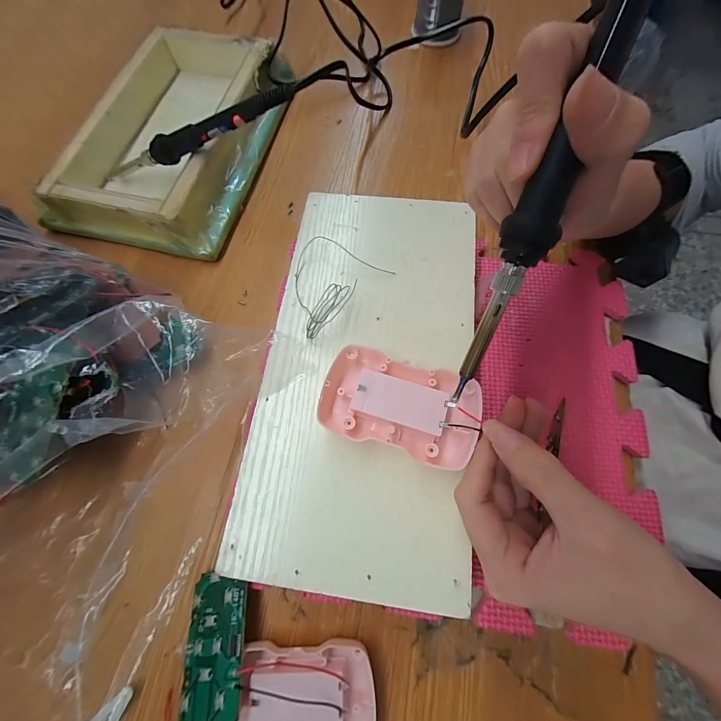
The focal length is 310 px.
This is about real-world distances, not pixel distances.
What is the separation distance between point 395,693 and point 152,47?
616 millimetres

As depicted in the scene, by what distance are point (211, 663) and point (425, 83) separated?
0.557m

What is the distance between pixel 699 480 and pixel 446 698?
0.737ft

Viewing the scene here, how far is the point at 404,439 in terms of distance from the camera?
7.10 inches

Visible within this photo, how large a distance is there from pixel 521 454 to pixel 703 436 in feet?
0.634

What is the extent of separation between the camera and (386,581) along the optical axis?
160 millimetres

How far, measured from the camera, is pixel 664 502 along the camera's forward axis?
0.226 meters

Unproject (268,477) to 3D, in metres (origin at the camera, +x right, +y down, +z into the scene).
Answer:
(-0.053, 0.068, 0.179)

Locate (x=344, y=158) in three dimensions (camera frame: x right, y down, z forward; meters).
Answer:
(-0.017, -0.216, 0.329)

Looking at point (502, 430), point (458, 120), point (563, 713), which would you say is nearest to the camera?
point (502, 430)

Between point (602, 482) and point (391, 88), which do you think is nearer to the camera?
point (602, 482)

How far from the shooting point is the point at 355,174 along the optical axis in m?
0.323

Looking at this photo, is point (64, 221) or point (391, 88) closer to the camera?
point (64, 221)

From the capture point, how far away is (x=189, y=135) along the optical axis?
26.8cm

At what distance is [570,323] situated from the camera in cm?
24.6

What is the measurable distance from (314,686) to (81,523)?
17.6 centimetres

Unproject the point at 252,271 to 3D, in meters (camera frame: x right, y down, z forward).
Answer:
(-0.100, -0.083, 0.284)

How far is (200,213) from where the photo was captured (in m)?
0.276

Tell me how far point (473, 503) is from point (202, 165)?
339 mm

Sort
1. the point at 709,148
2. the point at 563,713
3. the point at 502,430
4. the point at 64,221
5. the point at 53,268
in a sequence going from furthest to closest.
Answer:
the point at 64,221
the point at 709,148
the point at 53,268
the point at 563,713
the point at 502,430

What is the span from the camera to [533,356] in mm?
244

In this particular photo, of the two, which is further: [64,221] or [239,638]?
[64,221]

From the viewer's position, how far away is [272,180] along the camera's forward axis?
32.0 centimetres
